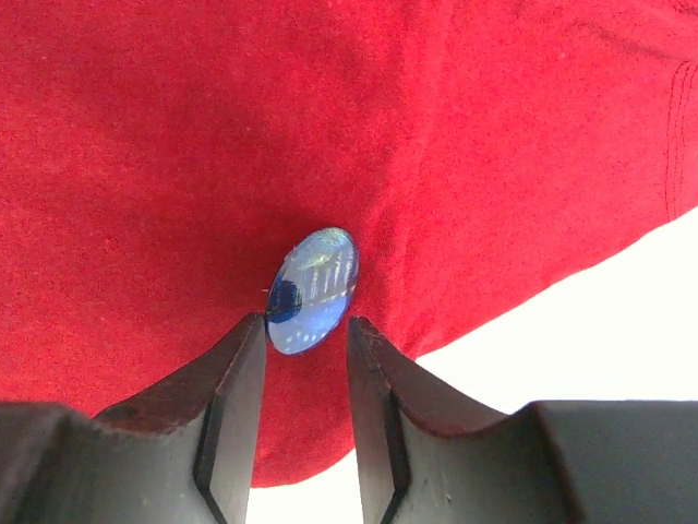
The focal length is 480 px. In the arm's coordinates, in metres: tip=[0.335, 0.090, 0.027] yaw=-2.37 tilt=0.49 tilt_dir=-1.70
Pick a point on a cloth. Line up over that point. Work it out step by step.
Cloth: at (110, 146)
Going straight down, the gripper lands at: (304, 319)
Offset right in the image: about -0.045 m
Offset up in the image: about 0.057 m
Image right, in the arm's axes = (cos(yaw), sin(yaw)) = (cos(-2.37), sin(-2.37)) = (-0.717, -0.697)
Image up, in the arm's axes = (-sin(yaw), cos(yaw)) = (0.697, -0.717)
Move = offset right * image right + offset up * image up = -0.045 * (-0.717, -0.697) + 0.057 * (0.697, -0.717) = (0.072, -0.010) m
Goal = tip + move = (0.335, 0.090) + (0.072, -0.010) = (0.407, 0.080) m
Distance to move = sqrt(0.072^2 + (-0.010)^2) = 0.073 m
Lined up before moving (within 0.02 m)? 0.073 >= 0.02, so no
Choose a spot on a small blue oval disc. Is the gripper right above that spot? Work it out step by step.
Small blue oval disc: at (312, 289)
Going straight down, the gripper lands at: (304, 319)
Offset right in the image: about 0.003 m
Offset up in the image: about 0.010 m
Image right, in the arm's axes = (cos(yaw), sin(yaw)) = (cos(-2.37), sin(-2.37)) = (-0.717, -0.697)
Image up, in the arm's axes = (-sin(yaw), cos(yaw)) = (0.697, -0.717)
Move = offset right * image right + offset up * image up = 0.003 * (-0.717, -0.697) + 0.010 * (0.697, -0.717) = (0.005, -0.009) m
Goal = tip + move = (0.335, 0.090) + (0.005, -0.009) = (0.340, 0.081) m
Distance to move = sqrt(0.005^2 + (-0.009)^2) = 0.010 m
Lined up (within 0.02 m)? 0.010 < 0.02, so yes
